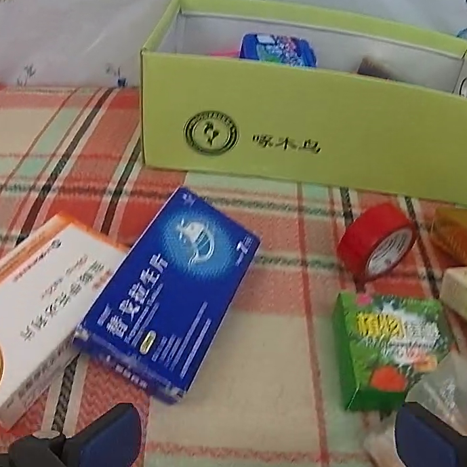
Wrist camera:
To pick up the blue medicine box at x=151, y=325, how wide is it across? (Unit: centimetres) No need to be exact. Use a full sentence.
Edge to edge, the blue medicine box at x=151, y=325 spans 6cm.

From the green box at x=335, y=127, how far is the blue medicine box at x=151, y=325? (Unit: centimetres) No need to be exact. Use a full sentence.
A straight line from the green box at x=335, y=127 to the blue medicine box at x=151, y=325 would be 18cm long.

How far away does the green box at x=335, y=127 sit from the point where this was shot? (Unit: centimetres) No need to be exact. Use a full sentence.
The green box at x=335, y=127 is at a depth of 32cm.

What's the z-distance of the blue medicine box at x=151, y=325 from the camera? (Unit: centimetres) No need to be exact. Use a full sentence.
The camera sees the blue medicine box at x=151, y=325 at a depth of 22cm.

